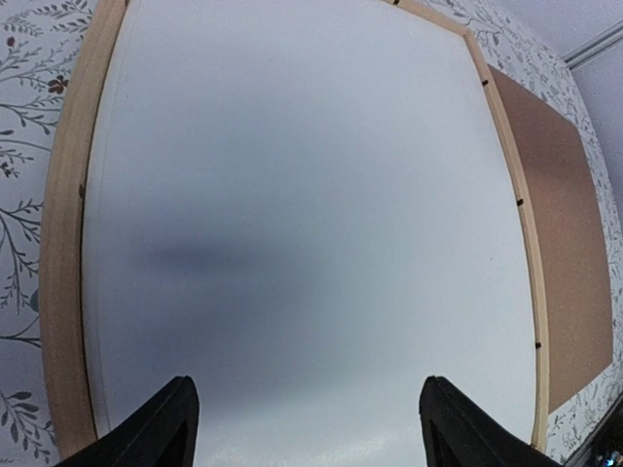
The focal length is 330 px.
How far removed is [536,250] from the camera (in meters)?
0.242

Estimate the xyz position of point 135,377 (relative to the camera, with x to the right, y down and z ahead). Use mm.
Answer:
(-74, 64, 119)

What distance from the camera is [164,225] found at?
0.467 ft

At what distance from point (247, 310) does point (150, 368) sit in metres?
0.053

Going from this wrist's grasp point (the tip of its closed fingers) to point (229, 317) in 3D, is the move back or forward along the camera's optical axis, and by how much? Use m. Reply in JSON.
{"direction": "forward", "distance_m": 0.053}

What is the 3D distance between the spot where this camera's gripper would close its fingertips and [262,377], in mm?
60

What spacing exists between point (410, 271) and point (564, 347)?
25.8 centimetres

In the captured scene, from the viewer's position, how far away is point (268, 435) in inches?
5.53

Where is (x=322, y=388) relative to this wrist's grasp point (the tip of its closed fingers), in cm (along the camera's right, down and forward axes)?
(0.7, 3.0, 6.3)

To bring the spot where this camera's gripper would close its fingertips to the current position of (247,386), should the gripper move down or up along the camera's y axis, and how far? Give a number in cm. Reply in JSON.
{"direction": "down", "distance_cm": 2.2}

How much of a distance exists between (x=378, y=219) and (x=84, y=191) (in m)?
0.157

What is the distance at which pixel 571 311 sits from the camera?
0.294 meters

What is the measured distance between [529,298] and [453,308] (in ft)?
0.308

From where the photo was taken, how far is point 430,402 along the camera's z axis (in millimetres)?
86

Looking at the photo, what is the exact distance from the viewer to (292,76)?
0.628 ft

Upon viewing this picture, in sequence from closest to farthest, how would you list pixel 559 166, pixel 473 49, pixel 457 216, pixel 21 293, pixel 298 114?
1. pixel 21 293
2. pixel 298 114
3. pixel 457 216
4. pixel 473 49
5. pixel 559 166

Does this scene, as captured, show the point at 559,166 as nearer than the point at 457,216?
No

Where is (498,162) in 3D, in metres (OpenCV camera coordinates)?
(0.165, -0.057, 0.253)

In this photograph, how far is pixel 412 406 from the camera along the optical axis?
0.577ft

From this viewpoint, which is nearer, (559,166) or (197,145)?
(197,145)

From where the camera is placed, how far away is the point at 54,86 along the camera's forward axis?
0.467 ft

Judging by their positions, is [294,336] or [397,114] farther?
[397,114]

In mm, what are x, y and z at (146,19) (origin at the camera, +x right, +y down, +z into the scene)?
(-98, -126, 157)

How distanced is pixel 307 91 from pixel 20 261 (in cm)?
18.7

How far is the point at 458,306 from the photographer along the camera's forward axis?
204mm

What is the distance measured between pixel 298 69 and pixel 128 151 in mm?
116

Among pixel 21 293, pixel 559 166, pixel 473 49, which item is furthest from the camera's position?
pixel 559 166
